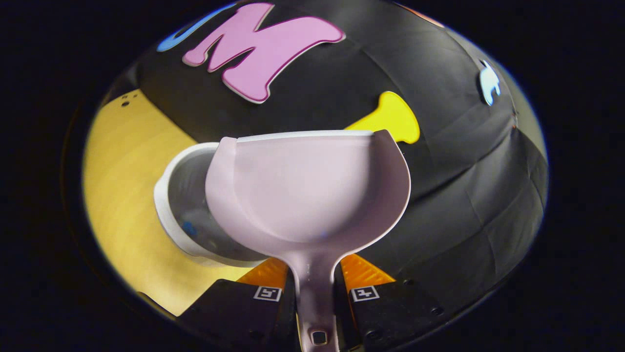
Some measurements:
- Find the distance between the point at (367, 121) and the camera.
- 344 mm
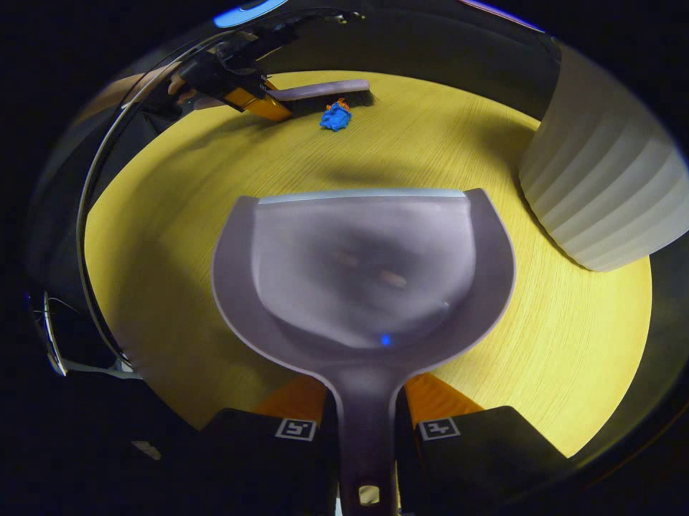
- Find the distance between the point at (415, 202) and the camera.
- 172 mm
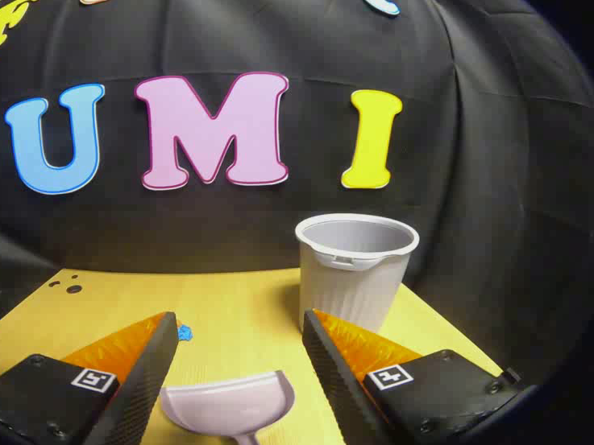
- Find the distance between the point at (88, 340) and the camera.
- 359 mm
